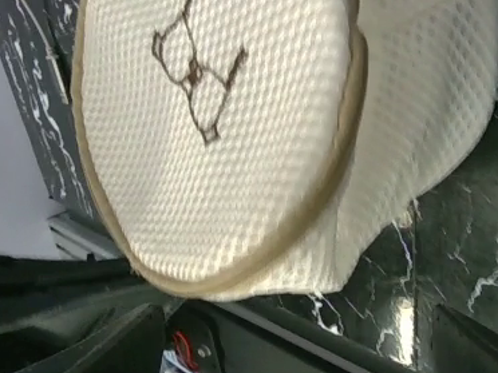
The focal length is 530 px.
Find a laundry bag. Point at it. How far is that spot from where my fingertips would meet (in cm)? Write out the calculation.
Where the fingertips would meet: pixel (293, 317), depth ≈ 14.9 cm
Laundry bag: pixel (281, 79), depth ≈ 16.0 cm
Ahead = object depth - fingertip depth = 16.0 - 14.9 = 1.1 cm
Right of the fingertips ≈ -0.4 cm
Down from the fingertips ≈ -7.1 cm
Total distance = sqrt(ahead^2 + right^2 + down^2) = sqrt(1.1^2 + (-0.4)^2 + (-7.1)^2) = 7.2 cm
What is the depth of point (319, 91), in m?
0.15
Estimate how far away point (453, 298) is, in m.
0.29
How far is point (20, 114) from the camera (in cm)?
66.3
